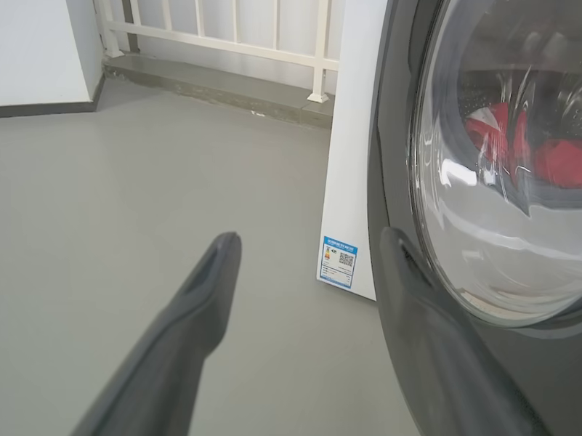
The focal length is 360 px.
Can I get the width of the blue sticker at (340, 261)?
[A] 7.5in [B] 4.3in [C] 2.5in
C
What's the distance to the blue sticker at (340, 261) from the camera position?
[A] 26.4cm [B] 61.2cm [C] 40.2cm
B
